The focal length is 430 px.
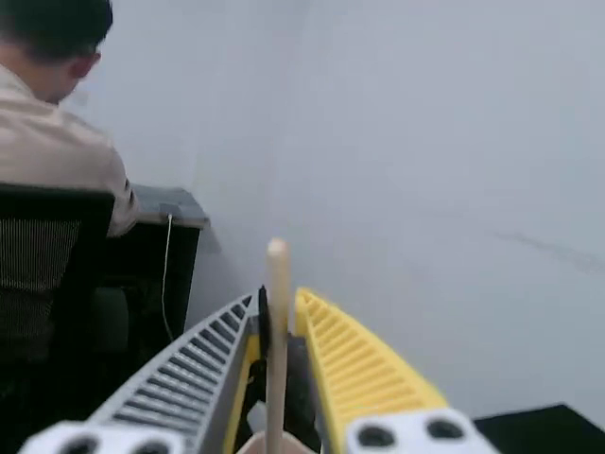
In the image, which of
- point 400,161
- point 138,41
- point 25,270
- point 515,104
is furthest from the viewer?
point 138,41

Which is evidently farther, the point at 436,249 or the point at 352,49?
the point at 352,49

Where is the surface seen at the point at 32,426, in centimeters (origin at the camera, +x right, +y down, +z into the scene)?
(-36.2, 28.4, 59.8)

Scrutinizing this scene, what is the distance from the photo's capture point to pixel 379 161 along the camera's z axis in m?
1.013

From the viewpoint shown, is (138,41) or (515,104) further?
(138,41)

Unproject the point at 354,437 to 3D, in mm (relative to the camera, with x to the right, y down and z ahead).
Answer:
(11, 37, 74)

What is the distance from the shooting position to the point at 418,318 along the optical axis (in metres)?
0.905

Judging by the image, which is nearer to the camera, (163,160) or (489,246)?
(489,246)

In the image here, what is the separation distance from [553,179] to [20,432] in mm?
856

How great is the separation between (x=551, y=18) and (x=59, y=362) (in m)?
0.891

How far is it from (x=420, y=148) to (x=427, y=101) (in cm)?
9.6

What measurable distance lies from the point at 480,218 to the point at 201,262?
1113 mm

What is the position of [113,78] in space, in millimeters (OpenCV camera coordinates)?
(-599, -480, 1450)

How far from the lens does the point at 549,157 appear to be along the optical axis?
672 mm

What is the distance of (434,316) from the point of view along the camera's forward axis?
34.10 inches

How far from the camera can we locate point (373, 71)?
103.9 centimetres

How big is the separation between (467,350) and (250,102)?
104.9 cm

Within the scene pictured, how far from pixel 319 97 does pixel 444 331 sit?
72.5cm

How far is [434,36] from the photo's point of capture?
879mm

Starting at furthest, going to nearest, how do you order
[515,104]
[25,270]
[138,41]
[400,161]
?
[138,41] → [400,161] → [515,104] → [25,270]

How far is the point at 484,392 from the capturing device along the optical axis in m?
0.767

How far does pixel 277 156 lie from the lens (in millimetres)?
1438

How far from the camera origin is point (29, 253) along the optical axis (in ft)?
1.651
